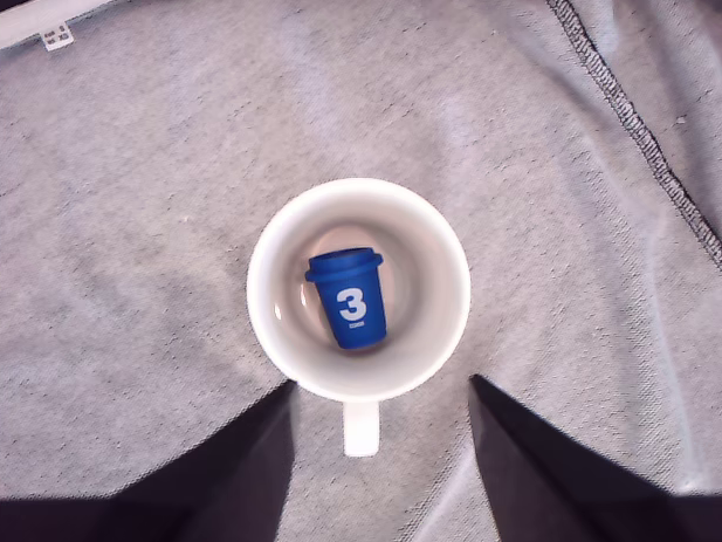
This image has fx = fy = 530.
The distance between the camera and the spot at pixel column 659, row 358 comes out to 0.282 meters.
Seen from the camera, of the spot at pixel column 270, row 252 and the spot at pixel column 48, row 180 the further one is the spot at pixel column 48, row 180.
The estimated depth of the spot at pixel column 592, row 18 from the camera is 0.280 meters.
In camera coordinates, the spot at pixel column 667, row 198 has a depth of 0.283 meters.
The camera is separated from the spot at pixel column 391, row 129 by 0.277 meters.
